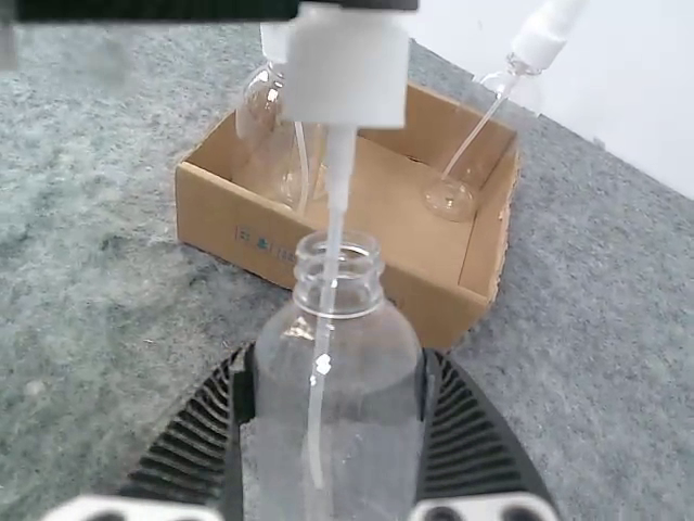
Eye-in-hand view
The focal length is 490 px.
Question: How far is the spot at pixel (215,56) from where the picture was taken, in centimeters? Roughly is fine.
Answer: roughly 36 cm

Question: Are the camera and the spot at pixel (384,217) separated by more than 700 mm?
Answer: no

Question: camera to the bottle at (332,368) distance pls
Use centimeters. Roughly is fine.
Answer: roughly 12 cm

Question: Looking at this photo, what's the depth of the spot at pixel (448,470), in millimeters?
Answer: roughly 90 mm

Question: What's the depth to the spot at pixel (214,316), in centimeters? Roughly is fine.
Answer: roughly 24 cm

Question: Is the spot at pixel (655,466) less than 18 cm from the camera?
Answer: no

